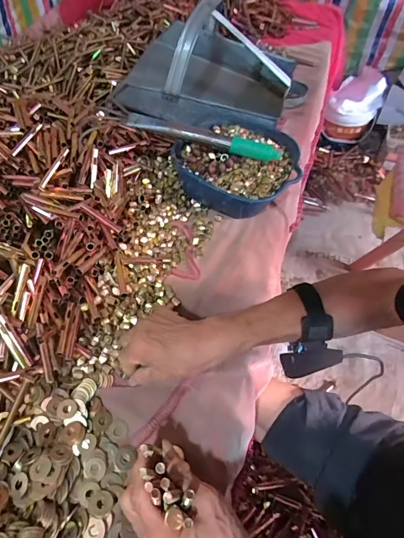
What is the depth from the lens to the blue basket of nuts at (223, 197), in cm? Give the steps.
Opposite edges: (175, 170), (301, 170)
Real size parallel to the image plane ~ 23.8 cm
Size in pixels = 301 - 175 = 126 px
Focal length ~ 350 px
Depth = focal length * real size / size in pixels = 350 * 23.8 / 126 = 66.1 cm
